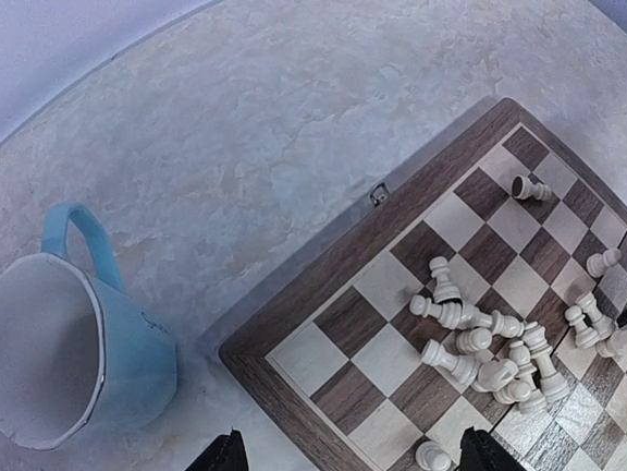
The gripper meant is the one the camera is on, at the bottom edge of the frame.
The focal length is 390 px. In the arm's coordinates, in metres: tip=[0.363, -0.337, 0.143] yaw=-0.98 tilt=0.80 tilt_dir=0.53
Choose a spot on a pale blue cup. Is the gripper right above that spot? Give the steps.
Pale blue cup: at (86, 359)
Going straight down, the gripper lands at: (340, 424)
Offset right in the picture ~ -0.156 m
Offset up in the picture ~ 0.030 m
Picture right, in the arm's axes = (cos(yaw), sin(yaw)) = (cos(-0.98), sin(-0.98)) = (0.557, -0.830)
Picture up, in the arm's axes = (-sin(yaw), cos(yaw)) = (0.830, 0.557)
Move = offset right * picture right + offset up * picture up = -0.156 * (0.557, -0.830) + 0.030 * (0.830, 0.557) = (-0.062, 0.146) m
Goal = tip + move = (0.363, -0.337) + (-0.062, 0.146) = (0.301, -0.191) m
Distance to move = sqrt((-0.062)**2 + 0.146**2) = 0.159 m
Lined up (within 0.02 m)? 0.159 >= 0.02, so no
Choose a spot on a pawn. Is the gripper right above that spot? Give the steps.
Pawn: at (599, 262)
Going straight down, the gripper lands at: (340, 424)
Offset right in the picture ~ 0.176 m
Offset up in the picture ~ 0.087 m
Picture right, in the arm's axes = (cos(yaw), sin(yaw)) = (cos(-0.98), sin(-0.98)) = (0.557, -0.830)
Picture up, in the arm's axes = (-sin(yaw), cos(yaw)) = (0.830, 0.557)
Move = offset right * picture right + offset up * picture up = 0.176 * (0.557, -0.830) + 0.087 * (0.830, 0.557) = (0.170, -0.098) m
Goal = tip + move = (0.363, -0.337) + (0.170, -0.098) = (0.533, -0.435) m
Distance to move = sqrt(0.170**2 + (-0.098)**2) = 0.196 m
Lined up (within 0.02 m)? 0.196 >= 0.02, so no
